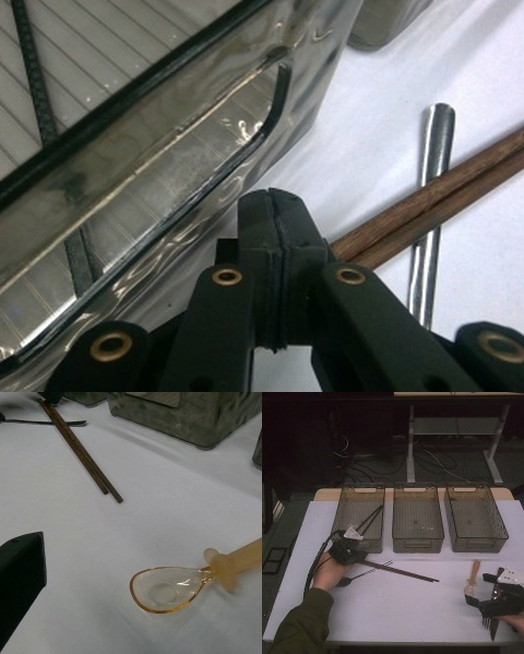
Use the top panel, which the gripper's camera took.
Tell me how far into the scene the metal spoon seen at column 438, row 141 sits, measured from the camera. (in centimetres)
Around 13.7 cm.
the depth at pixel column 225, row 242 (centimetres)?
Around 8.5 cm.
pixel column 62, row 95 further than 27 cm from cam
No.
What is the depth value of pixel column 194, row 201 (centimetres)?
Around 8.5 cm.
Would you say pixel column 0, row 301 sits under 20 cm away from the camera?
Yes.
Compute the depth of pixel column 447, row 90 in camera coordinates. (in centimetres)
Around 14.7 cm.
